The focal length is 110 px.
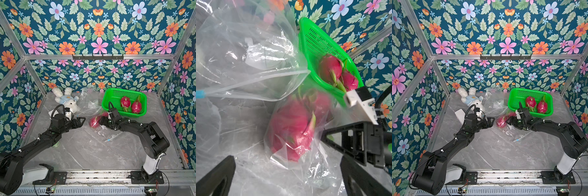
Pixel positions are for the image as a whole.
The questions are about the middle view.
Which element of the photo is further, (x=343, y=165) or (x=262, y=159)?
(x=262, y=159)

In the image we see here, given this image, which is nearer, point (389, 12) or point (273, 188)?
point (273, 188)

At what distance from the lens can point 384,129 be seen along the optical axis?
0.210 m

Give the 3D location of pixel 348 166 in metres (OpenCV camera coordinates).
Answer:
(0.041, 0.049, 0.085)

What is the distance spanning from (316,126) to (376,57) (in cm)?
70.9

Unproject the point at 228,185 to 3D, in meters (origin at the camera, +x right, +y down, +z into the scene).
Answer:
(-0.051, 0.064, 0.083)

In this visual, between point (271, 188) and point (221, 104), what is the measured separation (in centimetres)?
17.5

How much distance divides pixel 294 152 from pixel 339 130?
0.291 ft

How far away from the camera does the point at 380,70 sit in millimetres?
667

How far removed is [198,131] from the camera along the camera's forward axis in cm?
16.9

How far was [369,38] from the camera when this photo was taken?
26.57 inches

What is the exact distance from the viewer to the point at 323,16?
0.474 m

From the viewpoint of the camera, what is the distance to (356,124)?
0.191 metres

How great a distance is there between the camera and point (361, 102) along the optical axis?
232mm

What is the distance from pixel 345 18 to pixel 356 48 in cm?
27.6

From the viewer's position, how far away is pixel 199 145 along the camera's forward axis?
0.163 m

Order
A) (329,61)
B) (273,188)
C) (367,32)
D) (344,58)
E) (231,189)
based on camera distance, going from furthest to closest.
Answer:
(367,32)
(344,58)
(329,61)
(273,188)
(231,189)

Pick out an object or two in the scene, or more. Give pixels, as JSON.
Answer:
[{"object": "empty zip-top bag", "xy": [243, 59]}]
